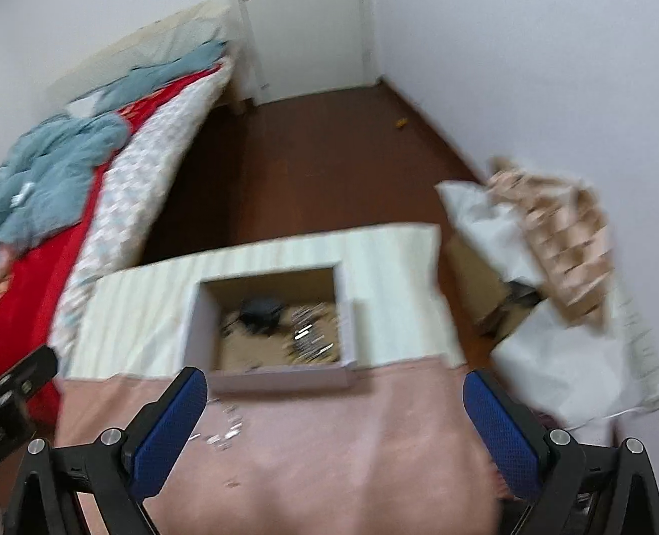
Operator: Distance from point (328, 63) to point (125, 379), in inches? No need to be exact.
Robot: It comes to 89 inches.
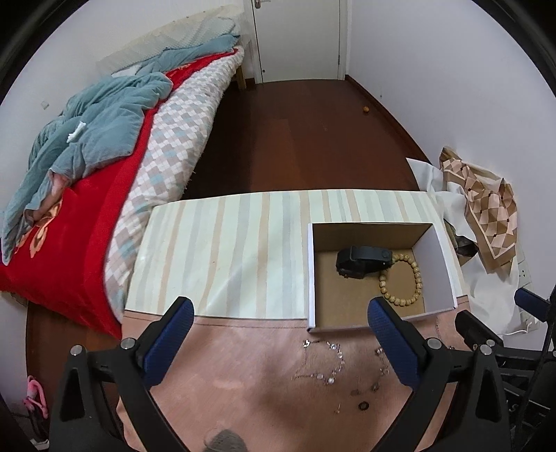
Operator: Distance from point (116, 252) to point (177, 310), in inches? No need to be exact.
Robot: It comes to 12 inches.
